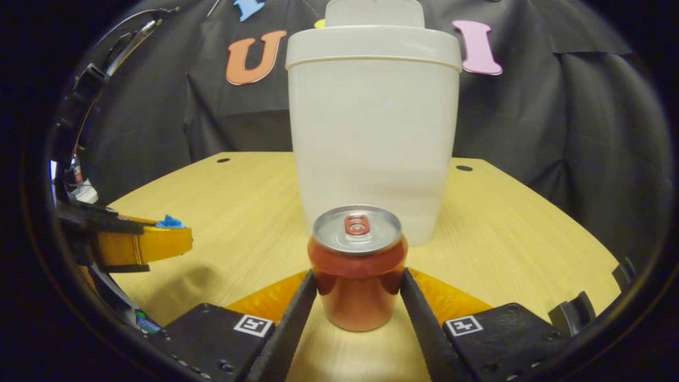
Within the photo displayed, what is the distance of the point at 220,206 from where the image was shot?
1.254 feet

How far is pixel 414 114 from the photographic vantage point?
7.41 inches

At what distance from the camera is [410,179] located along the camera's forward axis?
224 millimetres

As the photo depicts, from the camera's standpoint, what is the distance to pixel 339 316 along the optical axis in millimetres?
133

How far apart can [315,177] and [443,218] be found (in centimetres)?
23.2

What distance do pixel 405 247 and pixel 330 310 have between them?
3.24 inches

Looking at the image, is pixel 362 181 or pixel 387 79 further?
pixel 362 181

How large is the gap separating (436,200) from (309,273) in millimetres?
179

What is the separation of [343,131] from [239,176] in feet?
1.468

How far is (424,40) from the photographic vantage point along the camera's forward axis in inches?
5.62

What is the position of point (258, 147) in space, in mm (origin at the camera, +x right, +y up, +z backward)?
(-365, 215, -866)

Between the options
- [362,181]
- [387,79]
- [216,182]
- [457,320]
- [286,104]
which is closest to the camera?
[457,320]

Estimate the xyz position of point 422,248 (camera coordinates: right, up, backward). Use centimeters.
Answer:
(11.1, -9.1, -25.8)

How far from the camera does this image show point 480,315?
0.199 ft

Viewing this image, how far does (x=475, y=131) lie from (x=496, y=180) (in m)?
0.277

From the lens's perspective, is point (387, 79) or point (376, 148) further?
point (376, 148)

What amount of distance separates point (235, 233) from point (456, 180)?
20.04 inches

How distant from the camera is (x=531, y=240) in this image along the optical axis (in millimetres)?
216

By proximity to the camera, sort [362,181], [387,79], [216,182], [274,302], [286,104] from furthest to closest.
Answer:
1. [286,104]
2. [216,182]
3. [362,181]
4. [387,79]
5. [274,302]

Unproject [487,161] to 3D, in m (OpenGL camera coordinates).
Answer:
(0.573, 0.127, -0.655)

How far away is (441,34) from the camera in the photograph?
0.136 meters

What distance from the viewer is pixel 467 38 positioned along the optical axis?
45.5cm

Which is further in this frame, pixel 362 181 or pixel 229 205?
pixel 229 205
